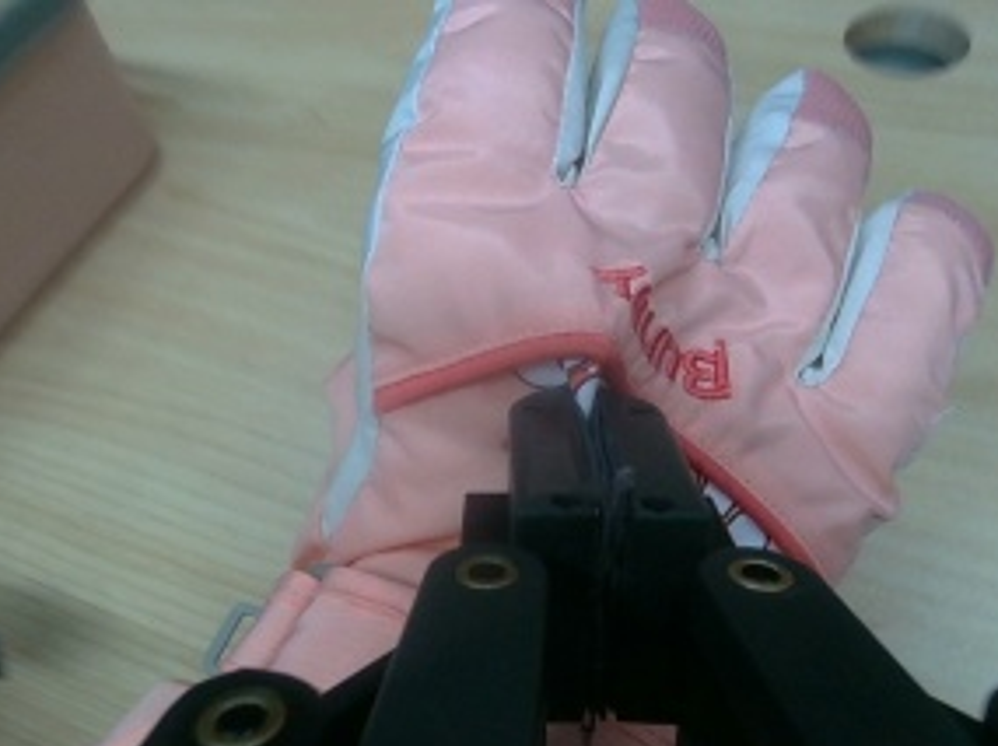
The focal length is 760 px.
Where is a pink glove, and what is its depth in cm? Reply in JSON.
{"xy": [579, 243], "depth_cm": 11.1}
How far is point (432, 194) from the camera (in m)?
0.11
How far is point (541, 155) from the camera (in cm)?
11.5
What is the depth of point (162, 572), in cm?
23.2
